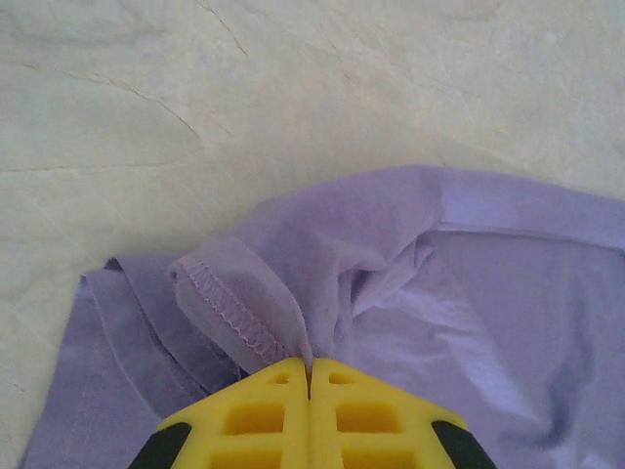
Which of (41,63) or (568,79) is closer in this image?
(41,63)

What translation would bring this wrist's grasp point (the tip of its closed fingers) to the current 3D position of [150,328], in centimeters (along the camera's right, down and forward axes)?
(-7.5, 0.9, 8.9)

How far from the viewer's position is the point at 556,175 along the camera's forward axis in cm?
29.3

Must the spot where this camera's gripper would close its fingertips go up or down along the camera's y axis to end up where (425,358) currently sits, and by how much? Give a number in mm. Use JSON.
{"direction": "down", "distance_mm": 40}

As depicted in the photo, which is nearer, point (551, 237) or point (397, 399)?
point (397, 399)

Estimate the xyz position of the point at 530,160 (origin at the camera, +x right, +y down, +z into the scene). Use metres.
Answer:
(0.167, -0.056, 0.283)

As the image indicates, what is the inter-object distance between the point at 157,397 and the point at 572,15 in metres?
0.40

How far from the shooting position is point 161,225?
191mm

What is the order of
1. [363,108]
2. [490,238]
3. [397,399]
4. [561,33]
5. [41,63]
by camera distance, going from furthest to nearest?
[561,33]
[490,238]
[363,108]
[41,63]
[397,399]

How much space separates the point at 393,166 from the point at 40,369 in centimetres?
21.4

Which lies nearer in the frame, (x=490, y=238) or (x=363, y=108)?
(x=363, y=108)

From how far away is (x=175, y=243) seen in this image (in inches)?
7.60

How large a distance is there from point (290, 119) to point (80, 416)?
7.15 inches

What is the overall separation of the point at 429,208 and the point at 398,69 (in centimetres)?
9.2

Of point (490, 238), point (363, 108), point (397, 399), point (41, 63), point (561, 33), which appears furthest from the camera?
point (561, 33)

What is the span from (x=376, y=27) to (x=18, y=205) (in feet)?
0.72

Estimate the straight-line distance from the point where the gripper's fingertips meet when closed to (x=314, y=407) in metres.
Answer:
0.03

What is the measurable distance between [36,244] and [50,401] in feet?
0.23

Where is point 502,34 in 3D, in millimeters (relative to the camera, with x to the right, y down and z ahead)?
(144, -148, 279)

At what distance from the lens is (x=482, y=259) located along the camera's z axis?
0.863 feet

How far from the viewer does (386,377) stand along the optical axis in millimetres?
227

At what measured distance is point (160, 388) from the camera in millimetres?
181

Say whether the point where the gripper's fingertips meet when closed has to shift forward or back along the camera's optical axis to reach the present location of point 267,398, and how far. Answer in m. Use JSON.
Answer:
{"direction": "back", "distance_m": 0.021}

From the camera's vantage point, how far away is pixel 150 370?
18.0cm

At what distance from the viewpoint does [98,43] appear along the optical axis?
0.18 meters

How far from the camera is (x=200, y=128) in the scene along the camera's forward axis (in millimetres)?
200

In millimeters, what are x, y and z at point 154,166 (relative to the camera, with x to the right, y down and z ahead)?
(-76, -35, 191)
